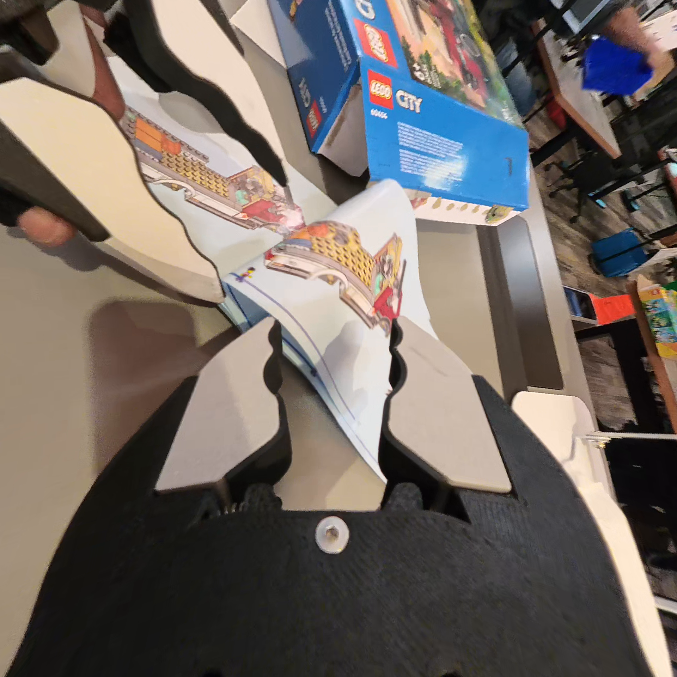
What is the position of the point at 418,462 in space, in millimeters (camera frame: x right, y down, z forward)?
(18, 29, 66)

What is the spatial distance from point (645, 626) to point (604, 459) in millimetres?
167

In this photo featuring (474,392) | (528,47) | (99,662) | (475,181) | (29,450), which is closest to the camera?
(99,662)

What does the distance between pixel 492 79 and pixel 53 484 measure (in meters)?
0.458

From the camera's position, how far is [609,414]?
2.312 metres

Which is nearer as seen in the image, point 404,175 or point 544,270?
point 404,175

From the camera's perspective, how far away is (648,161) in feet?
8.327

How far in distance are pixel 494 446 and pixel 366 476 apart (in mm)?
144

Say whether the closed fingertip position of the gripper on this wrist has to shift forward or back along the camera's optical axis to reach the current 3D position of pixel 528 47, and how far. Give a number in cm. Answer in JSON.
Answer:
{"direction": "forward", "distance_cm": 120.7}

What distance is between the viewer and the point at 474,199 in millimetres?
257

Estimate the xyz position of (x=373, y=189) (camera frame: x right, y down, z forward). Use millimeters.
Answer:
(23, -97, 185)

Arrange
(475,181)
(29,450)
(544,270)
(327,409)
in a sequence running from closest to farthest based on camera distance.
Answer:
(29,450)
(327,409)
(475,181)
(544,270)

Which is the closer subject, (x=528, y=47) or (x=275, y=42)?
(x=275, y=42)

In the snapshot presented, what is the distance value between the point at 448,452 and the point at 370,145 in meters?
0.200

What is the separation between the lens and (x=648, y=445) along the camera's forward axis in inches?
54.36

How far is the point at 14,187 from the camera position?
79 millimetres

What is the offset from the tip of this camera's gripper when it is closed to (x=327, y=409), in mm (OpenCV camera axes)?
(-7, 57, 49)

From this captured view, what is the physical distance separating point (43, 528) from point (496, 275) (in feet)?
1.377

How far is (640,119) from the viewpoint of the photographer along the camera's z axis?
2.436 m

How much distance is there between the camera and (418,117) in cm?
21.4

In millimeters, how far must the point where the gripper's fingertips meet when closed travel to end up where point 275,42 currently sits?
295

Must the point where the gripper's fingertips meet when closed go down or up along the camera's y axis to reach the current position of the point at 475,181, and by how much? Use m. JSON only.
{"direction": "up", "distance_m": 0.133}

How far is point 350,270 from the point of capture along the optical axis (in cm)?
16.1

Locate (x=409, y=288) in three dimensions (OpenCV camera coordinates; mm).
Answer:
(54, -37, 215)

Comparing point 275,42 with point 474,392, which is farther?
point 275,42

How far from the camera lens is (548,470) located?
64 mm

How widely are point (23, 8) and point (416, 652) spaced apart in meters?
0.161
